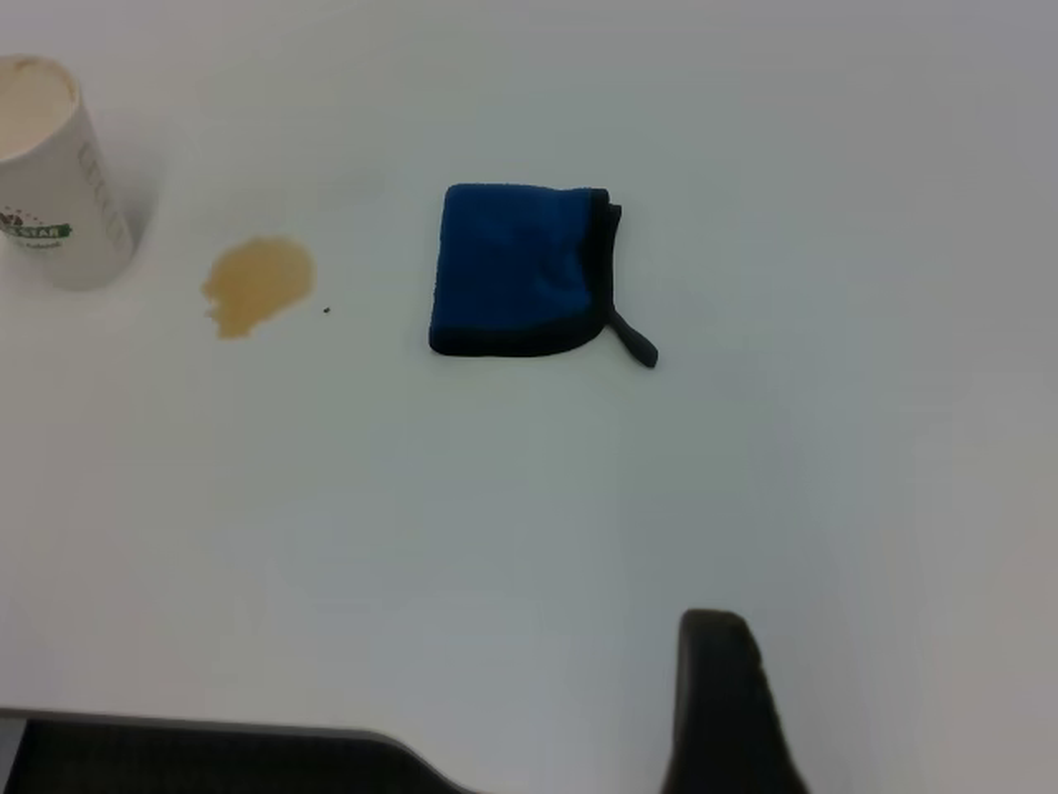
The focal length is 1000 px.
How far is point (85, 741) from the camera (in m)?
0.469
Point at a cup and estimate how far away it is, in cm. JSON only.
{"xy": [60, 214], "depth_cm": 55.3}
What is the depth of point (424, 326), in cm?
58.6
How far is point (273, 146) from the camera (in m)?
0.668
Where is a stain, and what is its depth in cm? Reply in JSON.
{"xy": [262, 277], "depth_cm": 61.1}
